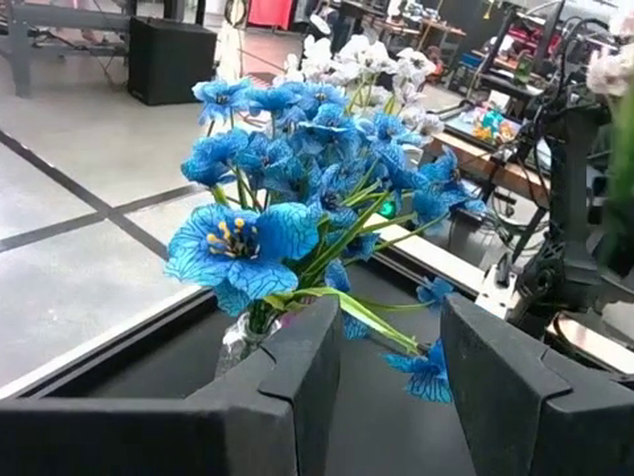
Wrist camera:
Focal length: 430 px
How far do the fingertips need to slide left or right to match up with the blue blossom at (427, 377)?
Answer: Right 12 millimeters
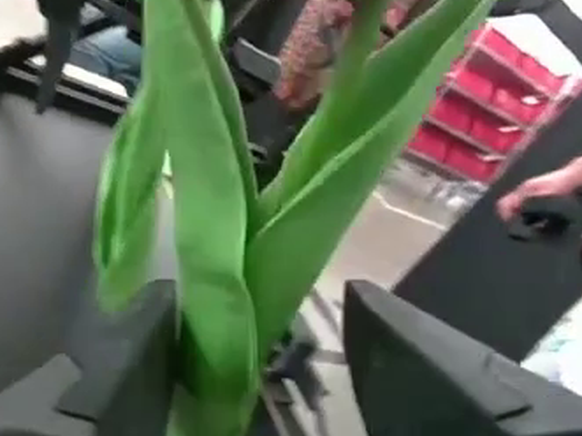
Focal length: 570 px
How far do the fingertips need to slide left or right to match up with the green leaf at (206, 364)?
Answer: Left 11 millimeters
